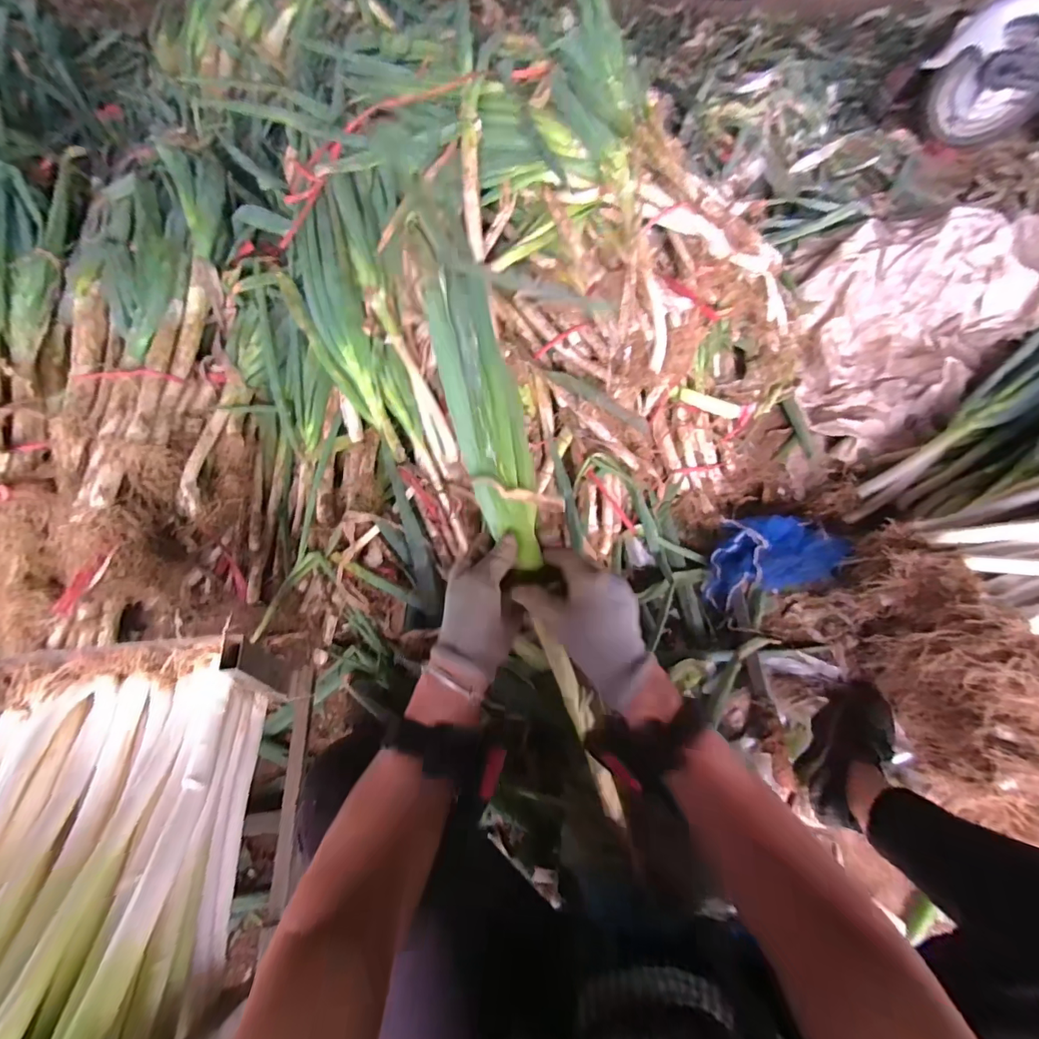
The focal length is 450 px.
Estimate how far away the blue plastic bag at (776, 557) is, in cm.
86.0
